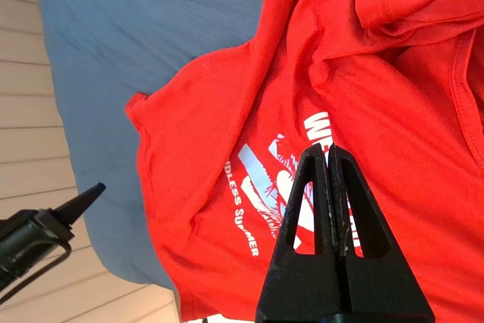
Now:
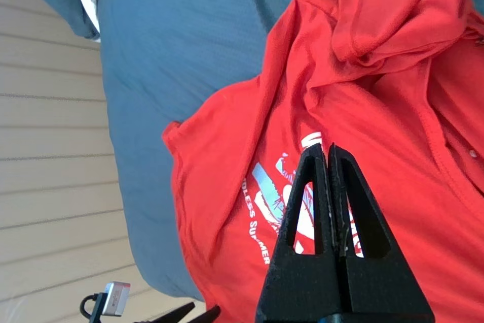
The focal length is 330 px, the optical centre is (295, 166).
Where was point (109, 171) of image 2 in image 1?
[57, 145]
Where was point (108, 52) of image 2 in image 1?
[49, 6]
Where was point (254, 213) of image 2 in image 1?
[240, 200]
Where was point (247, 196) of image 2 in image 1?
[232, 181]
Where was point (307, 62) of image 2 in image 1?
[315, 27]
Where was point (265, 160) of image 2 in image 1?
[256, 142]
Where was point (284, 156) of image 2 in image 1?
[279, 137]
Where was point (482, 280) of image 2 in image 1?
out of view
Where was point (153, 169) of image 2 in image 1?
[114, 146]
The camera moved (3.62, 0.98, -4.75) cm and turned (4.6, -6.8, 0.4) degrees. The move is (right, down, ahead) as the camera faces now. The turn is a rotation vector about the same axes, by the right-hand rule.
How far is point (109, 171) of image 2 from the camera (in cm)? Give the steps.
In image 1: (57, 145)
Lens distortion: small
Corrected for the turn = (57, 145) rotated by (-4.6, 6.8, -0.4) degrees = (112, 174)
Parallax in x = 112 - 109 = 3 px, too small to triangulate
Depth ≈ 145.7 cm
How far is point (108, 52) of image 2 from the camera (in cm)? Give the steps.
In image 1: (49, 6)
Lens distortion: small
Corrected for the turn = (49, 6) rotated by (-4.6, 6.8, -0.4) degrees = (111, 49)
Parallax in x = 111 - 108 = 3 px, too small to triangulate
Depth ≈ 81.0 cm
